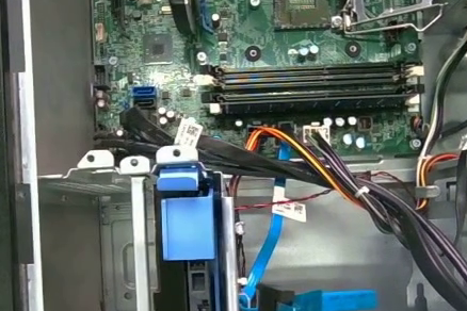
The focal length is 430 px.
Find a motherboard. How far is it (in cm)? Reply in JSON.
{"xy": [234, 42], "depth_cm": 31.7}
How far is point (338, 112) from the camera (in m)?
0.31
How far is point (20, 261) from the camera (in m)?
0.17
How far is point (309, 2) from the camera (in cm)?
31.5
